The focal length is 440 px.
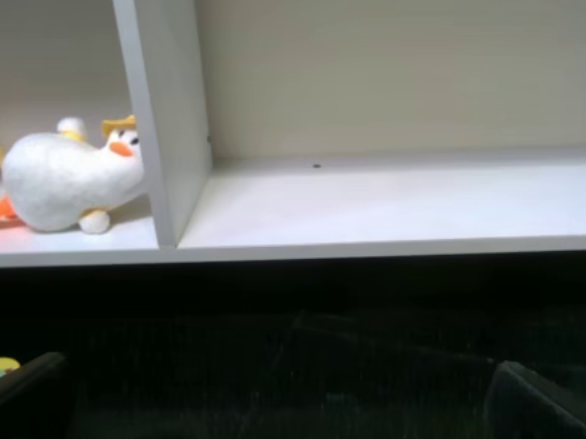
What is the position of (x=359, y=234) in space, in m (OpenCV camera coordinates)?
(0.049, 0.011, 0.325)

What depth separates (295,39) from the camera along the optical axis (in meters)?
0.435

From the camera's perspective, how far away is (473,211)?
1.151 feet

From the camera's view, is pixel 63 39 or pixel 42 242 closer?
pixel 42 242

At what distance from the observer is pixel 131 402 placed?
29.9 cm

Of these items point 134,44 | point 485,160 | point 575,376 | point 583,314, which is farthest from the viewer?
point 485,160

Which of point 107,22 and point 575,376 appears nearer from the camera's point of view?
point 575,376

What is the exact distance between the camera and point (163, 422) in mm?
283

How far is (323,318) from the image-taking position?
370 mm

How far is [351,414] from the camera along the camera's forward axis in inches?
11.21

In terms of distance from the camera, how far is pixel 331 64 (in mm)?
445

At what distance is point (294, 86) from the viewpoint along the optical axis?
0.454 metres

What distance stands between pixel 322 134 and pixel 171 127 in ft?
0.643

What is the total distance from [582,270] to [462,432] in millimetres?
233

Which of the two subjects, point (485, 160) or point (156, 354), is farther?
point (485, 160)

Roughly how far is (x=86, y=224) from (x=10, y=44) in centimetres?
21.7

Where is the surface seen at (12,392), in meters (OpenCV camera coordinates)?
(-0.050, 0.031, 0.075)

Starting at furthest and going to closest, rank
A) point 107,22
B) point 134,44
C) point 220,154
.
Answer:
1. point 220,154
2. point 107,22
3. point 134,44

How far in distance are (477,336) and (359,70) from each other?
27.6 centimetres

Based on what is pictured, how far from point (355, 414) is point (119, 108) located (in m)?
0.357

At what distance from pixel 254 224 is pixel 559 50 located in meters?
0.354

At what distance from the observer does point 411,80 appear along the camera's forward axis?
17.78 inches

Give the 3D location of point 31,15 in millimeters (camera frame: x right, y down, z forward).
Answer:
(-243, -189, 401)
